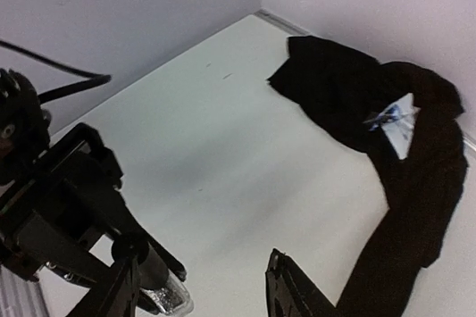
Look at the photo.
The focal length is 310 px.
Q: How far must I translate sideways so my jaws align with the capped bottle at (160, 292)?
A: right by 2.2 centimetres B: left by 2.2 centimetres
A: B
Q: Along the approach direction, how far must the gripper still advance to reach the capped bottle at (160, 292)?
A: 1.2 centimetres
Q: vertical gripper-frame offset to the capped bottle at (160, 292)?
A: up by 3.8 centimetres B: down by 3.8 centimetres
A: B
